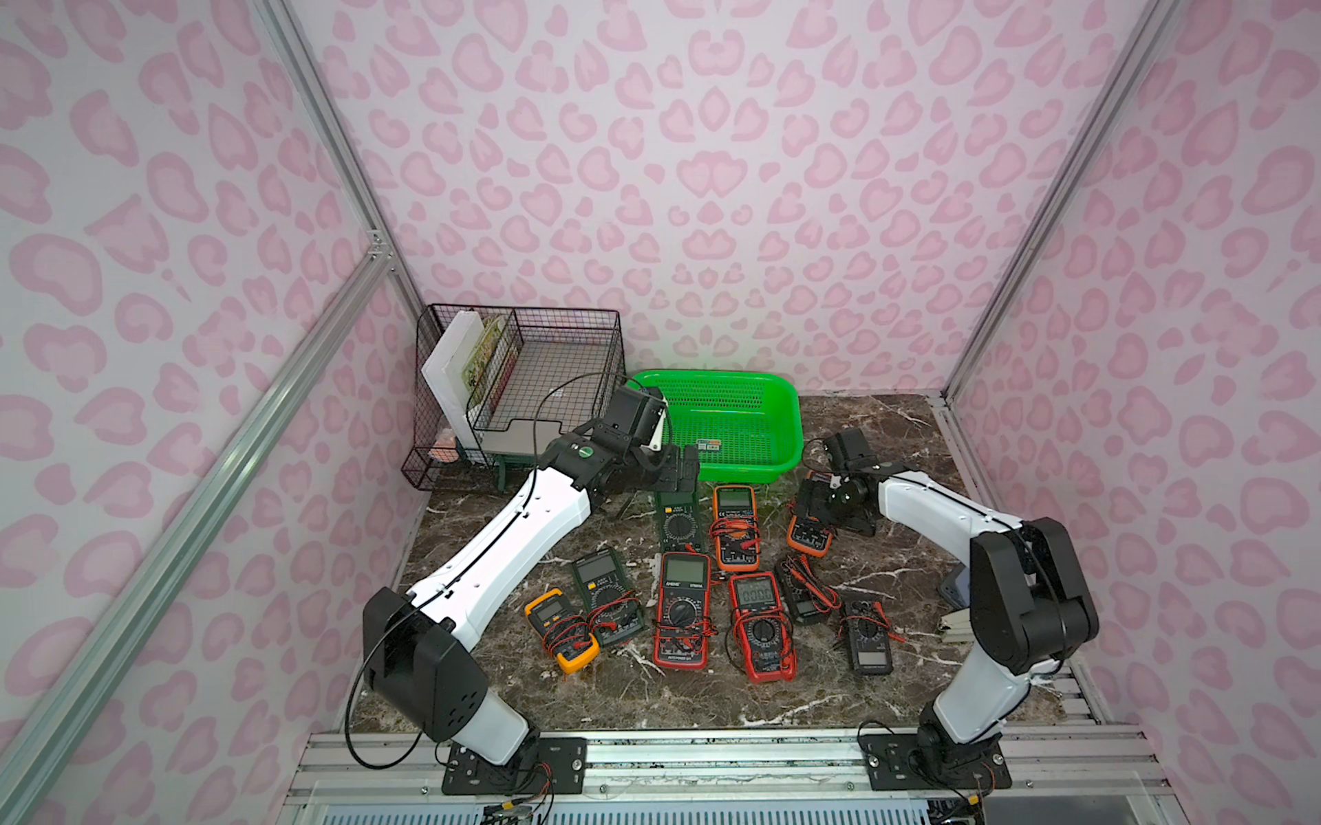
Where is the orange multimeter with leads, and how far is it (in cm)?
(738, 546), 93.5 cm
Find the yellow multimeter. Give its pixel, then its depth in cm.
(564, 634), 82.6 cm
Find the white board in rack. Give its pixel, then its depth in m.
(444, 368), 0.906 m
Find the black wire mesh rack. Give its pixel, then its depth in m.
(495, 380), 0.984 m
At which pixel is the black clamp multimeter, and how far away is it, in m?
(866, 619), 0.839 m
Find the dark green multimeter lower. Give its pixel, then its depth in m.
(609, 588), 0.893 m
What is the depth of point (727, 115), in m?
0.825
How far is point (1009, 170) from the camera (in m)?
0.877
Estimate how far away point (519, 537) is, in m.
0.485
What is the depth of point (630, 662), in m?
0.849
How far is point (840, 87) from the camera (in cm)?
79.8
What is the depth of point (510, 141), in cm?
84.8
